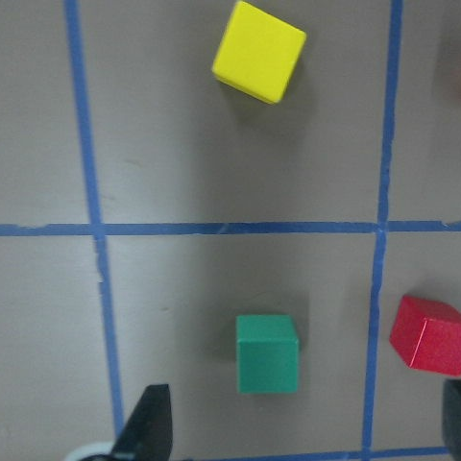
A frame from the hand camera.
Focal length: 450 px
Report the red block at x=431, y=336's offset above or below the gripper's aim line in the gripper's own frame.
down 5.1 cm
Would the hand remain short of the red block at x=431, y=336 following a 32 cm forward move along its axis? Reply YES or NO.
NO
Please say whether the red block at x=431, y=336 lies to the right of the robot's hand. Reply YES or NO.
YES
